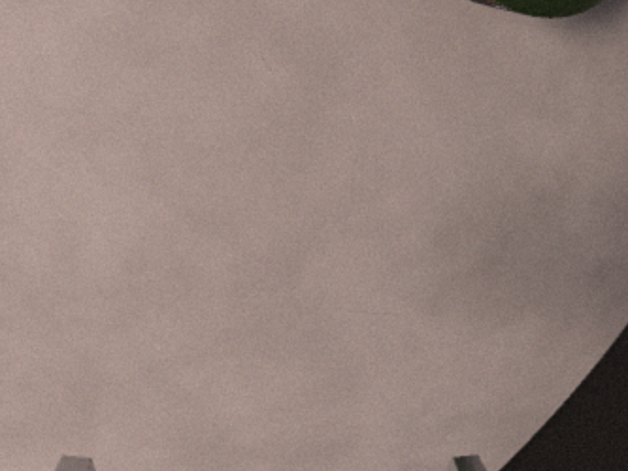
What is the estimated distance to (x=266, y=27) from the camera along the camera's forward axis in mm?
150

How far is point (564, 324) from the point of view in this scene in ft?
0.830

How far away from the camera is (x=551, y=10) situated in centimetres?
12.7

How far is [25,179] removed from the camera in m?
0.159

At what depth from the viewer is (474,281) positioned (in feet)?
0.730

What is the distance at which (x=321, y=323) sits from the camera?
0.219 m

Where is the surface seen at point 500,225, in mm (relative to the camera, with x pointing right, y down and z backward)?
(84, -6, -208)

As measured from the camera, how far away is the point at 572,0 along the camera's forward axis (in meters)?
0.125

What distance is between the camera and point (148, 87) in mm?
153

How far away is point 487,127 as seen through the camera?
18.2cm

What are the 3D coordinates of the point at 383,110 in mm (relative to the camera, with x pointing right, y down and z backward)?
(26, -46, -172)
